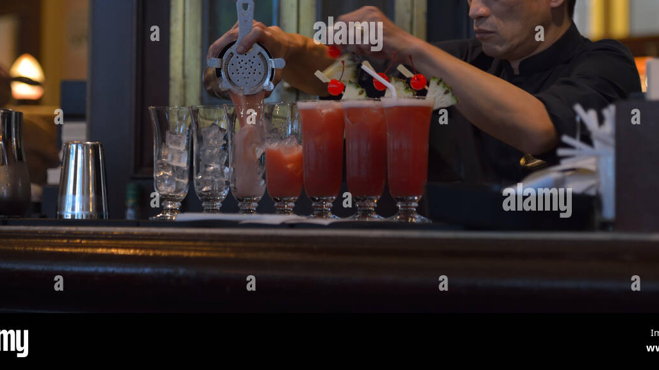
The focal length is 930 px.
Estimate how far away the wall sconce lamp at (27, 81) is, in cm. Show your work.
Endpoints: (27, 53), (27, 102)
Physical size ≈ 35.2 cm
Size in pixels = 102 − 53 = 49 px
Distance from the camera = focal length × physical size / size in pixels = 930 × 35.2 / 49 = 668.1 cm
